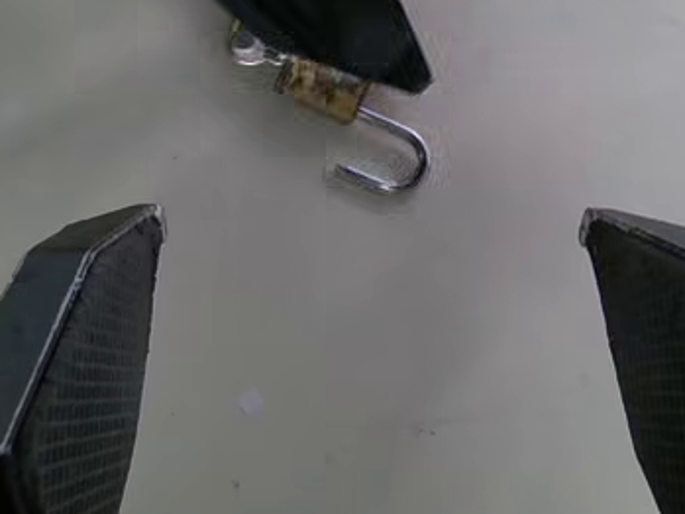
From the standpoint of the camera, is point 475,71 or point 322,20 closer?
point 322,20

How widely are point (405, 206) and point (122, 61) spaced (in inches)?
2.99

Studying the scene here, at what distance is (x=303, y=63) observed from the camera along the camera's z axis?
0.608 ft

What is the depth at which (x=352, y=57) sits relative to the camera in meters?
0.152

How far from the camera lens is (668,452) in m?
0.082

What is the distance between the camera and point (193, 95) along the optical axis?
0.181 meters

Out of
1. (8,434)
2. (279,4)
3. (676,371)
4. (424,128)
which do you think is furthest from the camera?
(424,128)

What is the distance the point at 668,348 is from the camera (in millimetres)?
82

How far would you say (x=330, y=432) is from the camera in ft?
0.477

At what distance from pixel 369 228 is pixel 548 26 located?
0.257ft

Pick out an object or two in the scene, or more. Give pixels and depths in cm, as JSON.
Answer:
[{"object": "brass padlock", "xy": [320, 91], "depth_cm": 18.4}]

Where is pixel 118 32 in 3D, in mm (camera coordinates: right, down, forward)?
(-55, -55, 183)

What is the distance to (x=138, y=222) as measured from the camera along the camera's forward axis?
9.1 centimetres

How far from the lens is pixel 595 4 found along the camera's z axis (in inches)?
8.18

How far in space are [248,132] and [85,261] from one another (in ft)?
0.355

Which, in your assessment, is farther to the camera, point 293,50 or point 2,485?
point 293,50

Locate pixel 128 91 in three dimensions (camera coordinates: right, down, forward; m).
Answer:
(-0.051, -0.039, 0.179)
